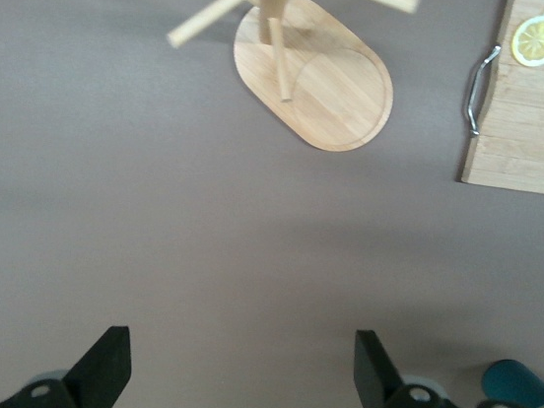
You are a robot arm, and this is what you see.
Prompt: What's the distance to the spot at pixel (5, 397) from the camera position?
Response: Approx. 56.6 cm

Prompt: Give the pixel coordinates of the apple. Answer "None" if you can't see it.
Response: None

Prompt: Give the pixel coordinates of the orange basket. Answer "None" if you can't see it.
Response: None

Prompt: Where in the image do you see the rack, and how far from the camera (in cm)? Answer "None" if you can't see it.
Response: (317, 84), 48.0 cm

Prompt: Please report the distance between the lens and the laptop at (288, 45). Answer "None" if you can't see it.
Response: None

